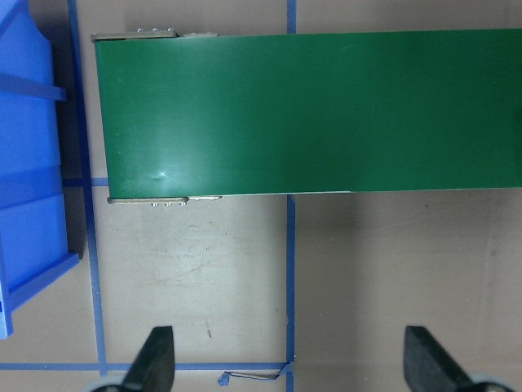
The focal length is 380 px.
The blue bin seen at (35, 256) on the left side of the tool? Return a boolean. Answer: true
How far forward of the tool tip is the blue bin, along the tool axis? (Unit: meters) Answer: The blue bin: 0.222 m.
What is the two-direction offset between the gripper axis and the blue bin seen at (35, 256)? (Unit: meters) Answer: It's 0.247 m to the left and 0.028 m down in the gripper's frame.
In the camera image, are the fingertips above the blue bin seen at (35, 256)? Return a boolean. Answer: False.
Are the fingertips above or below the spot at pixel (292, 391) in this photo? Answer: The fingertips appear above the spot at pixel (292, 391) in the photo.
